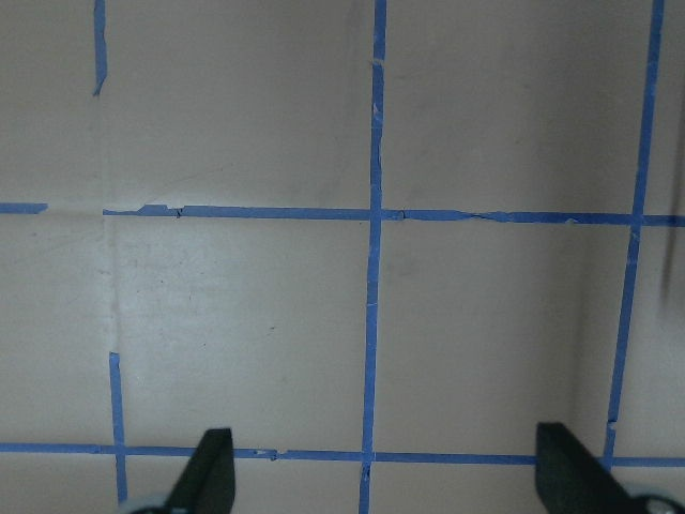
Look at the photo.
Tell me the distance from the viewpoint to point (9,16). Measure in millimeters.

428

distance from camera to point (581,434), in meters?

0.485

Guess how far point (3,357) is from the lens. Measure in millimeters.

479

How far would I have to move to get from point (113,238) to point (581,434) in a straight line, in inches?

19.1

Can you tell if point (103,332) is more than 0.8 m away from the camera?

No.

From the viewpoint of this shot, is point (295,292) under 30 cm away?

No.

